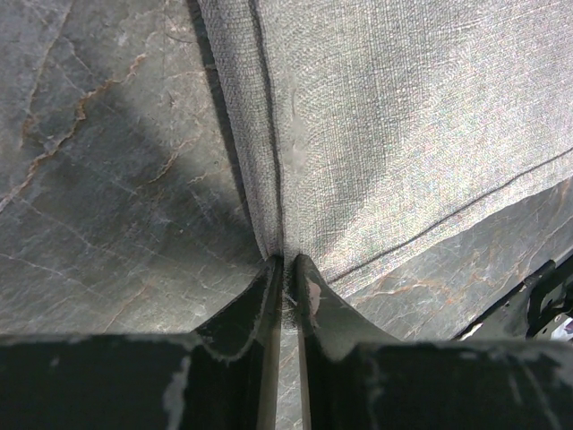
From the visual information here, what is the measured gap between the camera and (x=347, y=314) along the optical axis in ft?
0.289

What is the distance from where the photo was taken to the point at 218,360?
40mm

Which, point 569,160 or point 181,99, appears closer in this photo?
point 181,99

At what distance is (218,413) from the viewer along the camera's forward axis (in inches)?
1.63

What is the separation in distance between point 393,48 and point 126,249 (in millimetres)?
111

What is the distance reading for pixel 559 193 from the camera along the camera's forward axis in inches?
9.56

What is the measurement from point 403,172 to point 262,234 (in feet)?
0.216

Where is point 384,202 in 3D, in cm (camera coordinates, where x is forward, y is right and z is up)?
(16.4, 4.2, 0.5)

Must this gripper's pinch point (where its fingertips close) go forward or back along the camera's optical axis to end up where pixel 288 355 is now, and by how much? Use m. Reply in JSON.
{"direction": "forward", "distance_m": 0.034}

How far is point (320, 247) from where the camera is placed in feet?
0.509

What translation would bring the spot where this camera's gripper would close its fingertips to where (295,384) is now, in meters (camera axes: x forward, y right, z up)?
(0.047, 0.004, -0.067)

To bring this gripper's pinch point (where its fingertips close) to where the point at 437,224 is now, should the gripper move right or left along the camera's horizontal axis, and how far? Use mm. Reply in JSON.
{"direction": "right", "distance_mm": 74}

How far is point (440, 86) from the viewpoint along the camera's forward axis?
150mm

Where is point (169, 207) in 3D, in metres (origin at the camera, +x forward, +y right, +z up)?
(0.122, -0.036, 0.002)

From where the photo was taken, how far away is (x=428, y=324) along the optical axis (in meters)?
0.236

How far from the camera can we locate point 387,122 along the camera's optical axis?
5.71 inches

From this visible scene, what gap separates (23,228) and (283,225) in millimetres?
78

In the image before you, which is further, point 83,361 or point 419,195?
point 419,195

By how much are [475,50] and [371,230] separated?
3.27 inches

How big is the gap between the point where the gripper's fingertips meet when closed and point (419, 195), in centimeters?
7.0

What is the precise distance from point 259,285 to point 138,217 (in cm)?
4.3

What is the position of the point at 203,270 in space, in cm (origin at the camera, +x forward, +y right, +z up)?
(13.8, -2.9, -2.0)

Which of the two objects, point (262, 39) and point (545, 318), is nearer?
point (262, 39)

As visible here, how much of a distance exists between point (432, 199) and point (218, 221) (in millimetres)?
103

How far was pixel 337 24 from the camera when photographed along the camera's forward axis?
0.119 meters

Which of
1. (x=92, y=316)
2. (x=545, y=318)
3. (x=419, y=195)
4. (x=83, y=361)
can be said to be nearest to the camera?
(x=83, y=361)

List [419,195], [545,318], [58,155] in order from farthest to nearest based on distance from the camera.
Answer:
[545,318], [419,195], [58,155]
